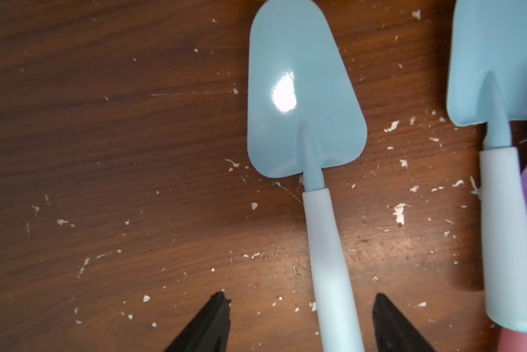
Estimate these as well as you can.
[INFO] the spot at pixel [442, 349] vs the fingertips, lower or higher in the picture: lower
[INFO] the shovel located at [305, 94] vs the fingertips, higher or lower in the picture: higher
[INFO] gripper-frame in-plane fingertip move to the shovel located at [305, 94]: right 0.2 inches, then up 2.5 inches
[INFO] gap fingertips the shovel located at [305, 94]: 3.8 inches
